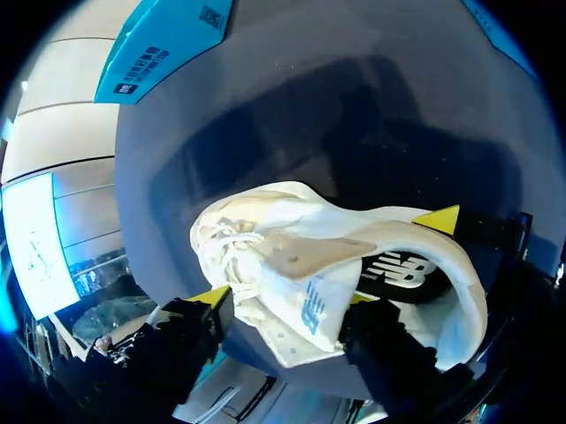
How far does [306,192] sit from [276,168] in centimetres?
4.4

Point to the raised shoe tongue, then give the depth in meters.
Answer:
[306, 274], 0.077 meters

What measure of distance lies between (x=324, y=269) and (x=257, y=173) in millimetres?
155

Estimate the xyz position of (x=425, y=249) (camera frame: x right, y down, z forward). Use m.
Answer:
(0.078, 0.018, 0.078)

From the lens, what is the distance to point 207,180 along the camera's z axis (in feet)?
0.806

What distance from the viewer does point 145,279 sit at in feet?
1.625

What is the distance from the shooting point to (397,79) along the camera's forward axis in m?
0.117

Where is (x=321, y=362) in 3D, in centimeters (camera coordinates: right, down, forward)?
(6.6, 24.2, 23.4)

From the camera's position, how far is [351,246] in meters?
0.084

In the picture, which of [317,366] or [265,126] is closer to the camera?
[265,126]

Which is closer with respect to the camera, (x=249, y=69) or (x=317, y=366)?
(x=249, y=69)

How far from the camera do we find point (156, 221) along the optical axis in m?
0.347

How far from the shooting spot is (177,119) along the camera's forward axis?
0.830ft

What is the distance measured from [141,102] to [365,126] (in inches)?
20.39

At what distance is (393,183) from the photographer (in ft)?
0.486

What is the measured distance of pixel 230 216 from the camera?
0.541 ft

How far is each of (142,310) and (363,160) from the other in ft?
8.672

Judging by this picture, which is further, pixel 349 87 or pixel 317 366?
pixel 317 366
